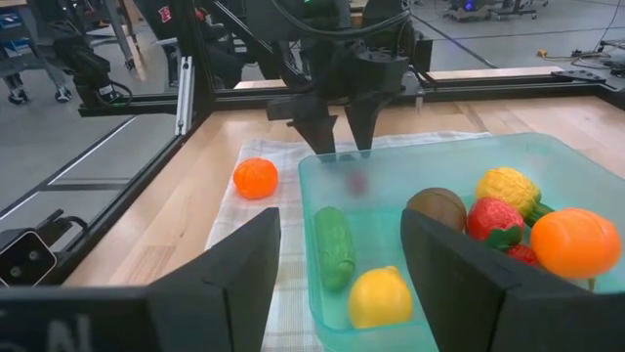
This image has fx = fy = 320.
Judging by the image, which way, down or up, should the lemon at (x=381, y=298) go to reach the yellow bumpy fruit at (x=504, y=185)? up
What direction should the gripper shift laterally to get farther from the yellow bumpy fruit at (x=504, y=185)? left
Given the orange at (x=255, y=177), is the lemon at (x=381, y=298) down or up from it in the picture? down
